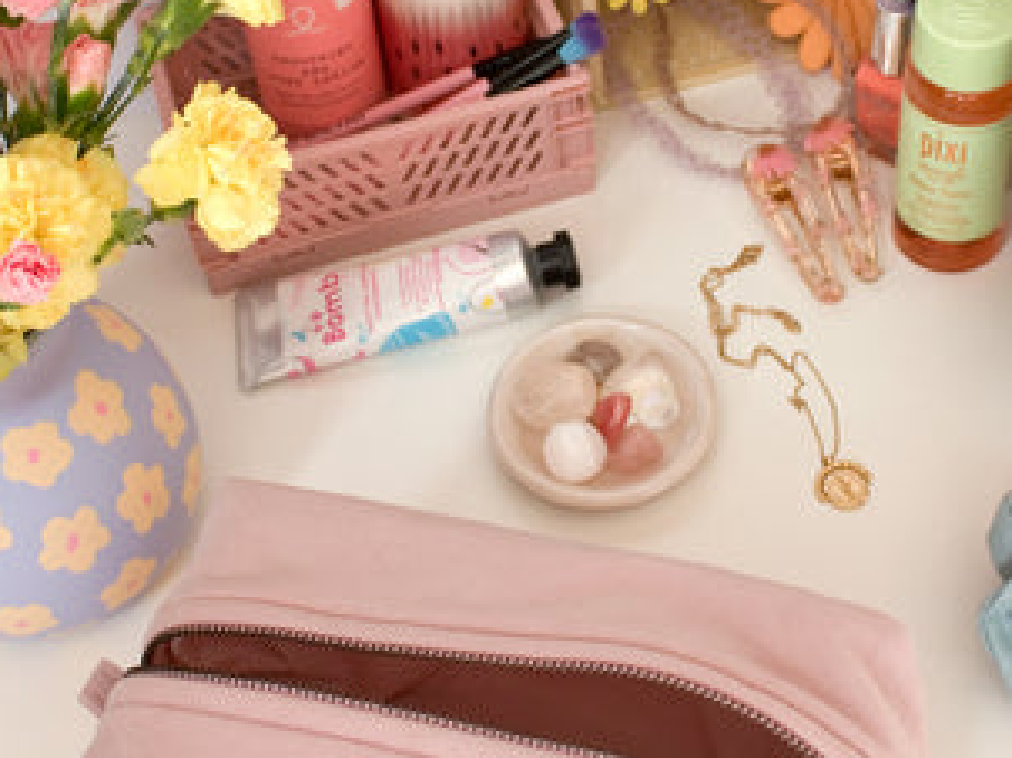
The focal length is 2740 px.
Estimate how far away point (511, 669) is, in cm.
72.3
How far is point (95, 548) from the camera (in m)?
0.80
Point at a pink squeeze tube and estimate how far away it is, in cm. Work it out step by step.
Position in the image: (393, 303)
Endpoints: (239, 340), (578, 259)
Apparent size = sqrt((578 - 239)**2 + (340 - 259)**2) = 349 px
True size ~ 11.2 cm
Distance from the camera = focal length * true size / apparent size = 2740 * 11.2 / 349 = 87.9 cm
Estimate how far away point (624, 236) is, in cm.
91.2
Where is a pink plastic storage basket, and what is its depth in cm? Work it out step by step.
Position in the image: (400, 162)
Endpoints: (192, 226), (591, 139)
Apparent size = sqrt((591 - 192)**2 + (226 - 139)**2) = 408 px
True size ~ 13.5 cm
Distance from the camera = focal length * true size / apparent size = 2740 * 13.5 / 408 = 90.7 cm
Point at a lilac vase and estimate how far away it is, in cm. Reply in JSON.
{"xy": [48, 488], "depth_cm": 77.9}
